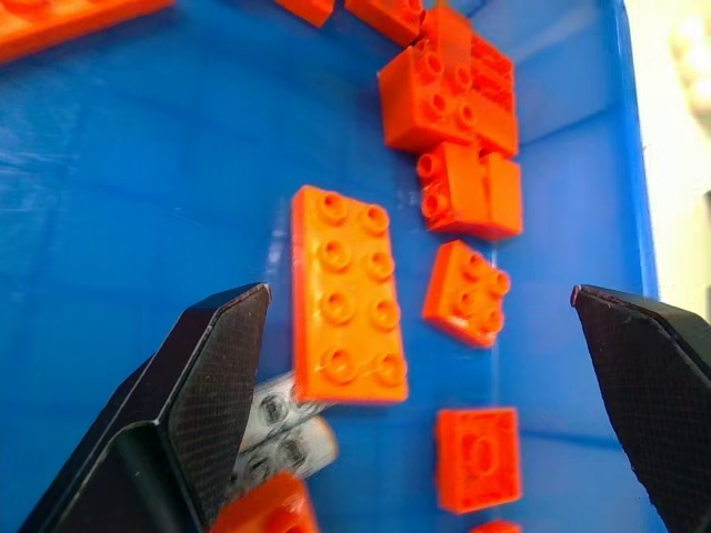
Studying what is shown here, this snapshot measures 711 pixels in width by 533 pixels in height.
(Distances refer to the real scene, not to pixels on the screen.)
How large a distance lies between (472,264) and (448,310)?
2.2 cm

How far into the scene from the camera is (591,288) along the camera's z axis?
98mm

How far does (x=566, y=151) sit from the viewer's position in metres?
0.170

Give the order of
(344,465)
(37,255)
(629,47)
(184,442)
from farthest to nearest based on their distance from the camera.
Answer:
(629,47), (344,465), (37,255), (184,442)

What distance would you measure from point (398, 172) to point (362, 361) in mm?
80

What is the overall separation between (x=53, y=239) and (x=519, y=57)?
190mm

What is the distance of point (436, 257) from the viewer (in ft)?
0.565

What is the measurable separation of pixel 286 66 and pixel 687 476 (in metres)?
0.152

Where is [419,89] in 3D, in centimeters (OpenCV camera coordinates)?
(2.4, -6.4, 16.0)

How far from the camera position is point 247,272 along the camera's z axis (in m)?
0.127

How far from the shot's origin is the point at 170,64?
0.127 meters

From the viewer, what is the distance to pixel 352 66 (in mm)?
170

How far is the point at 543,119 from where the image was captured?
17.9 centimetres

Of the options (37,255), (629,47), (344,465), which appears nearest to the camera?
(37,255)

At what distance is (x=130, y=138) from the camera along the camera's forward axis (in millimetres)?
116

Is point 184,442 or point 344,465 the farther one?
point 344,465

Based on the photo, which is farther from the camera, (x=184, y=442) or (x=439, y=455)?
(x=439, y=455)

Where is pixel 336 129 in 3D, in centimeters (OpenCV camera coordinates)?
(-0.6, -4.9, 15.8)

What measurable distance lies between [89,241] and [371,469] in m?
0.103

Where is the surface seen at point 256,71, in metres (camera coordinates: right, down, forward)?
(-0.032, -0.064, 0.144)

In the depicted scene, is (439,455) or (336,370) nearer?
(336,370)

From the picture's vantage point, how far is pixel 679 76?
0.366m

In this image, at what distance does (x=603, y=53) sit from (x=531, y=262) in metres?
0.084
